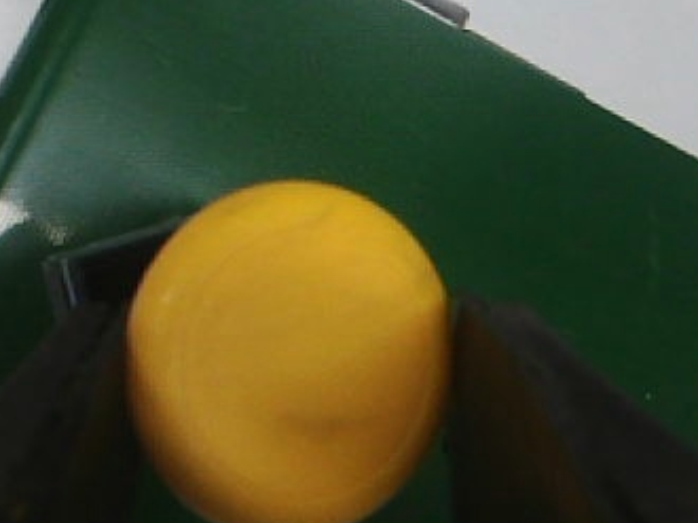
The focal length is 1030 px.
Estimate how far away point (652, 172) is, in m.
0.228
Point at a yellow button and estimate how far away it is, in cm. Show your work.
Pixel: (290, 361)
Edges: (130, 361), (449, 361)
Apparent span = 449 − 130 = 319 px
Physical span ≈ 3.8 cm
Depth = focal length × physical span ÷ apparent span = 1030 × 3.8 ÷ 319 = 12.3 cm
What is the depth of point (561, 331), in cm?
21.9
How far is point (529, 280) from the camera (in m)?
0.218
